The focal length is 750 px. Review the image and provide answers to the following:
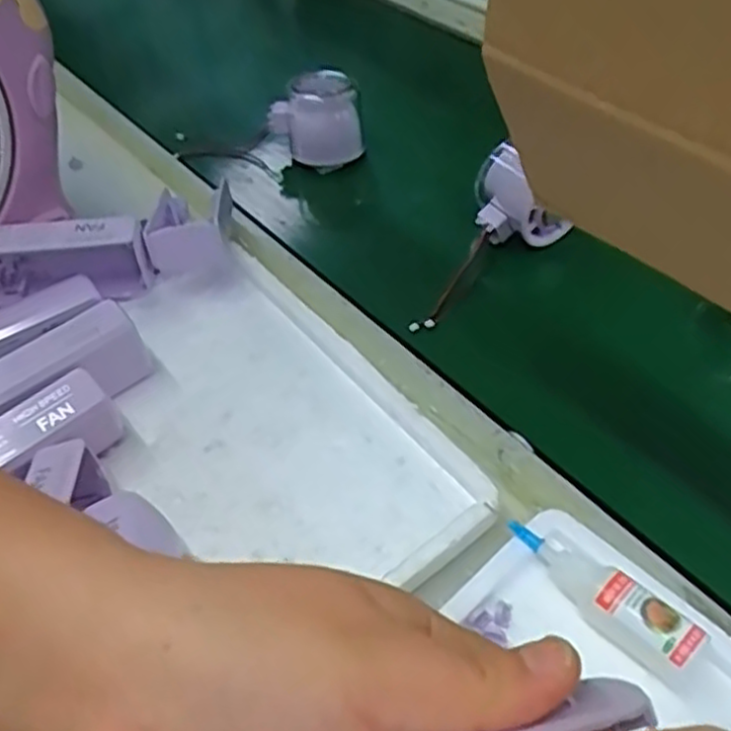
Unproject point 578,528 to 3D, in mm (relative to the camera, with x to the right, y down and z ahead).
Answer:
(95, 73, 333)

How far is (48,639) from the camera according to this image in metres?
0.181

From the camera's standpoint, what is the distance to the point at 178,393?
412 millimetres

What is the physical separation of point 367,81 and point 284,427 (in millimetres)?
1049

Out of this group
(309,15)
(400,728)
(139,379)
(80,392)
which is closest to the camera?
(400,728)

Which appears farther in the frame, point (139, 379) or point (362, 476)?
point (139, 379)

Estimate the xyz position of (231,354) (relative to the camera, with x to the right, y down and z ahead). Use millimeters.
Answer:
(-77, -7, 427)

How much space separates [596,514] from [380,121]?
115.7 centimetres

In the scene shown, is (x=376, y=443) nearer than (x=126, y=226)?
Yes

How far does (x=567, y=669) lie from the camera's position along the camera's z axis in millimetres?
179

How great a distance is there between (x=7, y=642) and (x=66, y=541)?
0.027 metres

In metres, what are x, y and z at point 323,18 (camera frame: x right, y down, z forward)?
(-0.063, -0.518, 1.113)

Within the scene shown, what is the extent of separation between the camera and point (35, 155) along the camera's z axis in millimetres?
502

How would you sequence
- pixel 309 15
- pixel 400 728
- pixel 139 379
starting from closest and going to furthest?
pixel 400 728 < pixel 139 379 < pixel 309 15

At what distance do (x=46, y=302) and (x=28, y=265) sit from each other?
0.053 m

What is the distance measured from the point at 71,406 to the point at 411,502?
6.61 inches

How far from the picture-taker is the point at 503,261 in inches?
19.92

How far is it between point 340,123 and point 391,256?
1.156 metres

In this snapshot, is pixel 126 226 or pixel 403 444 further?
pixel 126 226

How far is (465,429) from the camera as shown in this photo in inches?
15.96

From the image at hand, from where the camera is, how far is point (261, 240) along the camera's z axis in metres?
0.517

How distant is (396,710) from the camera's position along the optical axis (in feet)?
0.550

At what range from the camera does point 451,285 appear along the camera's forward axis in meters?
0.486
